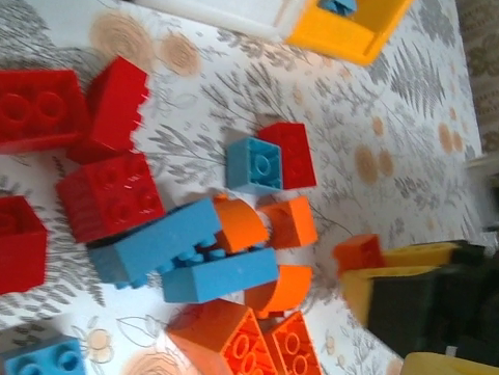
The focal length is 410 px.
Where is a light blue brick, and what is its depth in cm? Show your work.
Pixel: (252, 158)
Endpoints: (254, 137), (254, 193)
Size in pixels = 193 − 137 = 56 px
Physical size ≈ 3.6 cm
Depth = focal length × physical size / size in pixels = 410 × 3.6 / 56 = 26.4 cm
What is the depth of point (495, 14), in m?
0.63
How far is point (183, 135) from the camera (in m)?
0.25
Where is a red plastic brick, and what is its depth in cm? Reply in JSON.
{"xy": [30, 110], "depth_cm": 17.7}
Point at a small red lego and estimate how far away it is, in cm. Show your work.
Pixel: (116, 95)
Endpoints: (88, 106), (140, 123)
Size in pixels = √((140 − 88)² + (123 − 106)²) = 55 px
Physical size ≈ 2.6 cm
Depth = focal length × physical size / size in pixels = 410 × 2.6 / 55 = 19.4 cm
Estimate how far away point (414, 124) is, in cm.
46.9
